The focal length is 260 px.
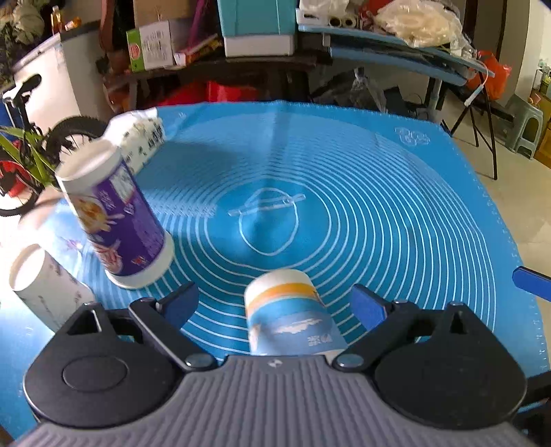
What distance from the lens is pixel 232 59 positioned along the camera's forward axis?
2.710ft

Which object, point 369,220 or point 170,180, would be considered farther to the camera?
point 170,180

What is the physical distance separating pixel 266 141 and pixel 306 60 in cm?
64.2

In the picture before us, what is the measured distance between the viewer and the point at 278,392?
0.164 feet

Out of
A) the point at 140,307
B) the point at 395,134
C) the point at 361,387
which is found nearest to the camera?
the point at 361,387

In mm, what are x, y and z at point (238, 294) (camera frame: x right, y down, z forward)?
(-32, 60, 213)

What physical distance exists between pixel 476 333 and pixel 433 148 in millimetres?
428

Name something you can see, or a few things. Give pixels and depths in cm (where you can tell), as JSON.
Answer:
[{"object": "blue mat", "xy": [379, 213], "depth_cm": 27.8}, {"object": "white cup", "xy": [48, 289]}, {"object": "tissue pack", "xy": [141, 138], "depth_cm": 33.0}, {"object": "tall purple cup", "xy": [117, 224], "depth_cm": 17.1}]

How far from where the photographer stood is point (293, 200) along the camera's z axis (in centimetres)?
29.3

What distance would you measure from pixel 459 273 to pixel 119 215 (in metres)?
0.322

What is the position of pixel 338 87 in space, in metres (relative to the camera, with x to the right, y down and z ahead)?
(0.233, -0.514, 0.849)

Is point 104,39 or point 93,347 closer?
point 93,347

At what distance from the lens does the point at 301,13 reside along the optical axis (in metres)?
0.647

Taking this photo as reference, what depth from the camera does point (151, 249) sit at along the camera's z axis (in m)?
0.208

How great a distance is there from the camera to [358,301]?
131mm

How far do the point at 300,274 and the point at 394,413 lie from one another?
0.134m

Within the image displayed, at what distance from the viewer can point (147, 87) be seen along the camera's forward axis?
3.264 feet

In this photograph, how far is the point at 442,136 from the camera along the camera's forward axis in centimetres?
42.7
